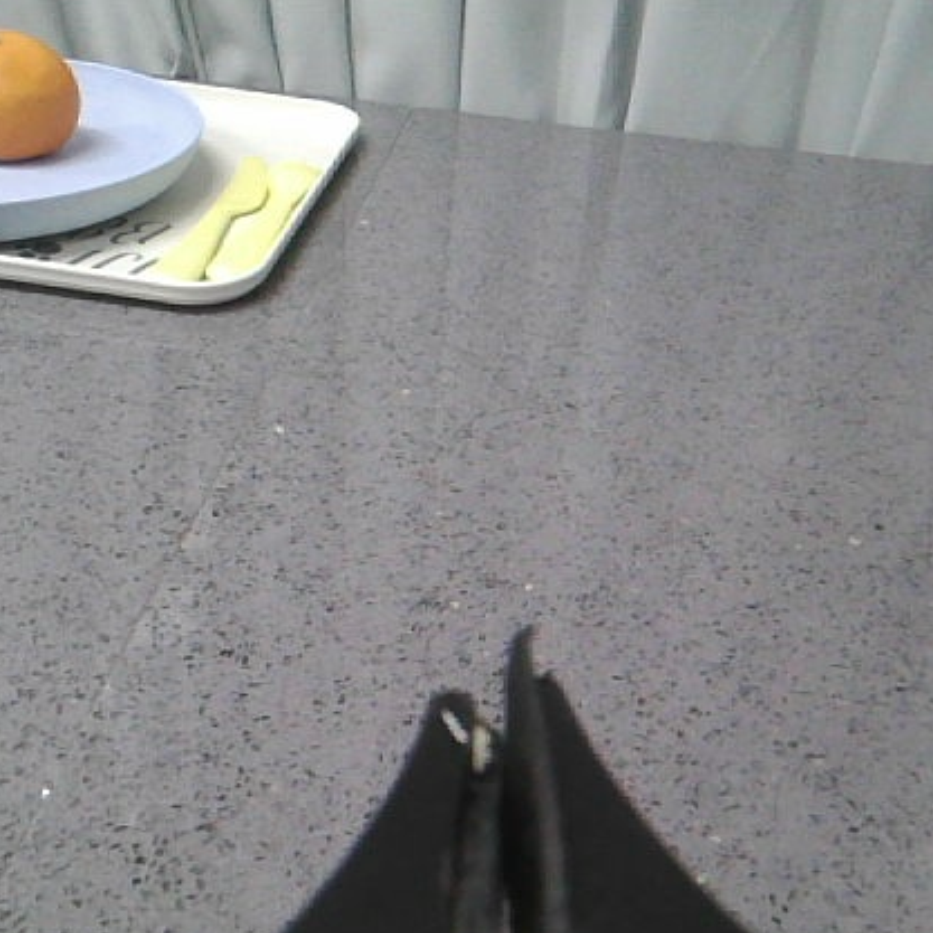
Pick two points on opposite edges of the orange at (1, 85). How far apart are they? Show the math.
Real span ≈ 6.4 cm
Edge pixels: (1, 30), (1, 159)
Span in pixels = 159 - 30 = 129 px
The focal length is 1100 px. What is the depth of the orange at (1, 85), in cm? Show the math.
Depth = focal length × real span / span in pixels = 1100 × 6.4 / 129 = 54.6 cm
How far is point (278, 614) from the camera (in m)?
0.334
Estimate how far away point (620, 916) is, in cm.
7.3
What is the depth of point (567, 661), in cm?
32.8
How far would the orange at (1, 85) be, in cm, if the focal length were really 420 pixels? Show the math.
Depth = focal length × real span / span in pixels = 420 × 6.4 / 129 = 20.8 cm
